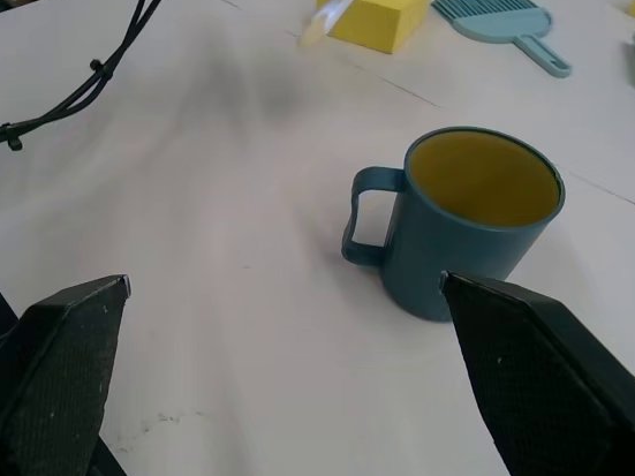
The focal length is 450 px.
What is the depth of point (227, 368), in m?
0.267
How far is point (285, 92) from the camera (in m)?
0.440
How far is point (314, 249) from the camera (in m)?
0.320
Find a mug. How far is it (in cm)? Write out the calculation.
Pixel: (503, 181)
Endpoints: (382, 281), (509, 136)
Size in the image = √((509 − 382)² + (281 − 136)²) = 193 px
Actual size ≈ 11.1 cm
Depth = focal length × actual size / size in the image = 450 × 11.1 / 193 = 25.9 cm
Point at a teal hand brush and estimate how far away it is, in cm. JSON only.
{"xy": [490, 16], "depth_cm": 53.3}
